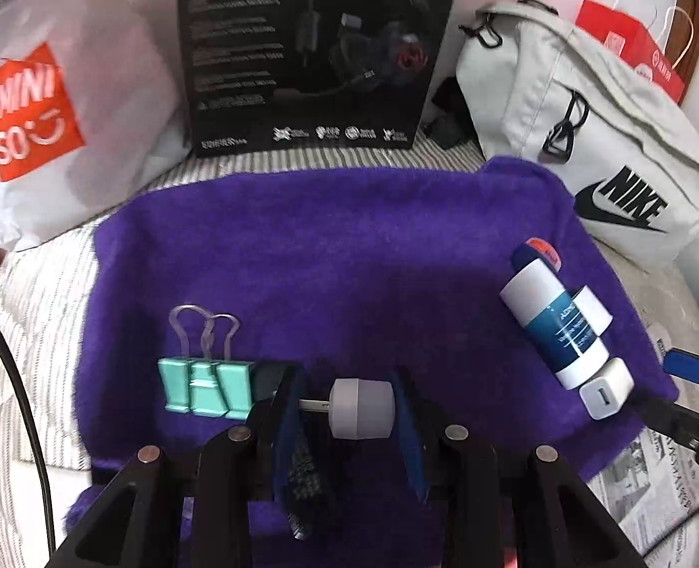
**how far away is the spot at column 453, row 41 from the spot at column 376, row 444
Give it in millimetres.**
376 mm

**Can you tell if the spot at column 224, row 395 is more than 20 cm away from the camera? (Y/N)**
N

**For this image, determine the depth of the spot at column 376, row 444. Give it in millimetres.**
124 mm

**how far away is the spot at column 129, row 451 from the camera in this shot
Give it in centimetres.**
8.8 cm

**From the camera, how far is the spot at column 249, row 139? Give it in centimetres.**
24.0 cm

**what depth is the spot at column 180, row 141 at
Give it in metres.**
0.220 m

